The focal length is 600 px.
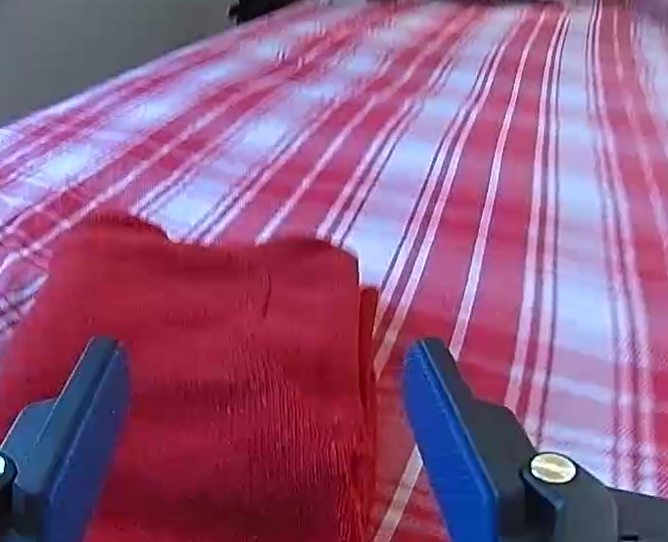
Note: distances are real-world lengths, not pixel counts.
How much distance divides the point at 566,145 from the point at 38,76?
57.04 inches

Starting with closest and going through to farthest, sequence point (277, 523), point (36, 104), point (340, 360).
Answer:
point (277, 523)
point (340, 360)
point (36, 104)

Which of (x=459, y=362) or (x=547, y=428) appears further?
(x=459, y=362)

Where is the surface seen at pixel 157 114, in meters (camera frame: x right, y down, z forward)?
(-0.210, -0.185, 0.681)

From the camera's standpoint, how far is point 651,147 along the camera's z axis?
2.021 feet

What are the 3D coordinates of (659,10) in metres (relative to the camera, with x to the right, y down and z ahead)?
(0.813, -0.593, 1.209)

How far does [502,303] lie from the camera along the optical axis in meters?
0.397

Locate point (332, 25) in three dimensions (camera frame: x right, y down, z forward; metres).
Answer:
(0.004, -0.467, 1.089)

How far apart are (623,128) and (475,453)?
27.28 inches

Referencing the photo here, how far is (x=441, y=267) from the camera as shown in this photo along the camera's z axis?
43.2cm

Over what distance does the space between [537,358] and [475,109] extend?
1.393 ft

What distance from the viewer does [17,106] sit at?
1.448 meters

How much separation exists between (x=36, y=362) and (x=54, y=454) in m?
0.212

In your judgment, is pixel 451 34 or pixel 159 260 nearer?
pixel 159 260

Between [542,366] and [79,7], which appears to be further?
[79,7]

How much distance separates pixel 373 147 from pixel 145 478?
44.7 centimetres

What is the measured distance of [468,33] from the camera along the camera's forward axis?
1.040 m

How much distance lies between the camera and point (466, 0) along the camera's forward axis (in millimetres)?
1317

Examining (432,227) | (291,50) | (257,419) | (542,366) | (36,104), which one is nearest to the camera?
(257,419)

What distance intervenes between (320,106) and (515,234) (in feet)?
1.099

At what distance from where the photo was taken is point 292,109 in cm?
70.1

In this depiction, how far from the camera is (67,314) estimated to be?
0.294 meters

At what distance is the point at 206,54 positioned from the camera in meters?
0.920
